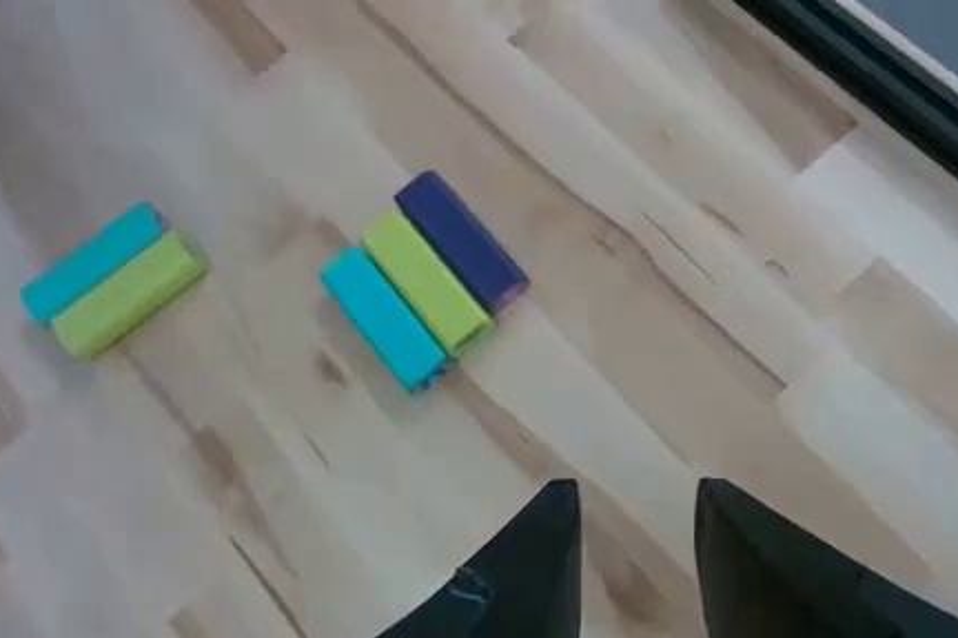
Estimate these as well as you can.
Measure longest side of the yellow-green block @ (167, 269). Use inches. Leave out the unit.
2.9
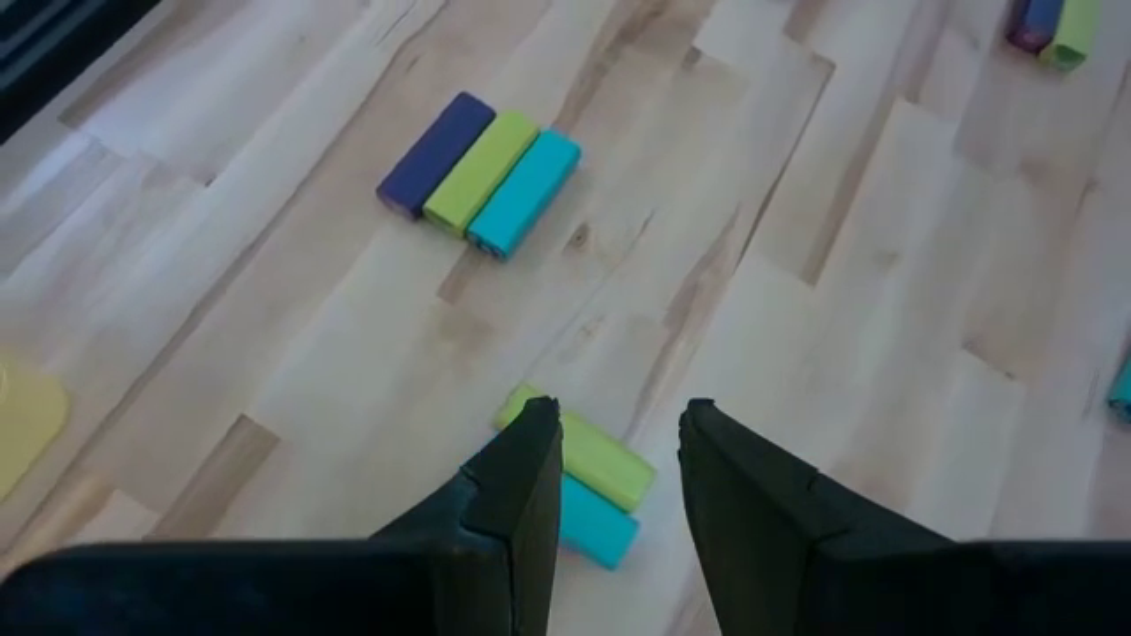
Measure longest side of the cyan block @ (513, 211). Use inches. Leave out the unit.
3.1
